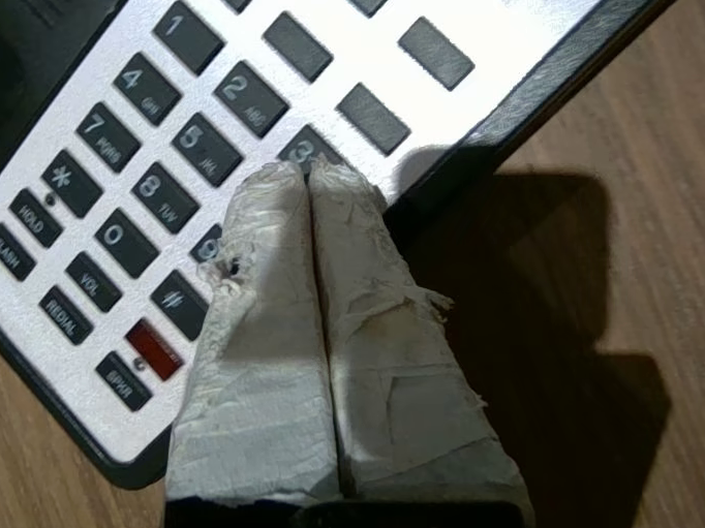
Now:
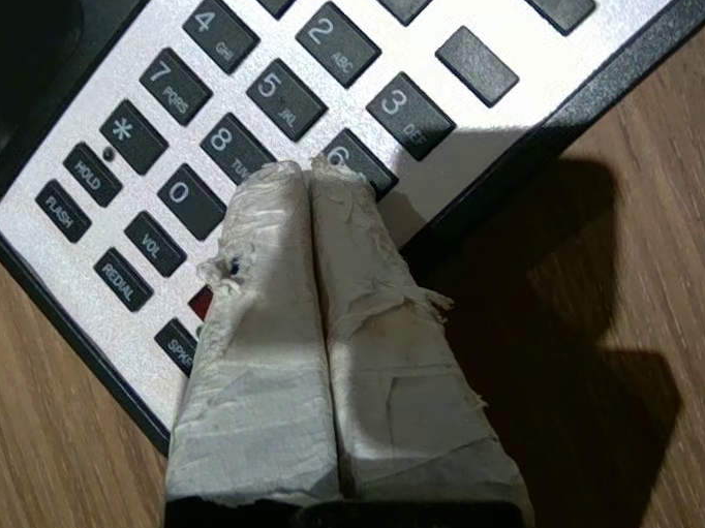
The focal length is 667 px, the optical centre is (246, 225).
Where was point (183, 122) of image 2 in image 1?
[116, 170]
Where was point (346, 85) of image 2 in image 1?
[260, 136]
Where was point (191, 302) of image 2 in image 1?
[128, 335]
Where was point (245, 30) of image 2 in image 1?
[169, 86]
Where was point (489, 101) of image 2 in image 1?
[385, 151]
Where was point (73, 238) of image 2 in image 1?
[20, 277]
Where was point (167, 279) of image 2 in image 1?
[106, 314]
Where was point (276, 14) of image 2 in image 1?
[196, 72]
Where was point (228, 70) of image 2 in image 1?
[155, 123]
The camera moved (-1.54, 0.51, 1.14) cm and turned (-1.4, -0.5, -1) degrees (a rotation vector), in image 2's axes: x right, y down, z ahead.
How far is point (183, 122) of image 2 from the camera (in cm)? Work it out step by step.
In image 1: (116, 170)
Lens distortion: small
Without the rotation = (116, 170) rotated by (1.4, 0.5, 1) degrees = (123, 151)
Shift in x = 123 - 183 = -60 px
Pixels from centre = 123 - 246 = -123 px
Depth = (focal length * move right - pixels from centre * move ahead) / shift = (667 * (-1.54) - (-123) * 1.14) / (-60) = (-1027.18 - (-140.22)) / (-60) = -886.96 / (-60) = 14.8 cm
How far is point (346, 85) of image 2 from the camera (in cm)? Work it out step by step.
In image 1: (260, 136)
Lens distortion: small
Without the rotation = (260, 136) rotated by (1.4, 0.5, 1) degrees = (268, 120)
Shift in x = 268 - 346 = -78 px
Pixels from centre = 268 - 246 = 22 px
Depth = (focal length * move right - pixels from centre * move ahead) / shift = (667 * (-1.54) - 22 * 1.14) / (-78) = (-1027.18 - 25.08) / (-78) = -1052.26 / (-78) = 13.5 cm
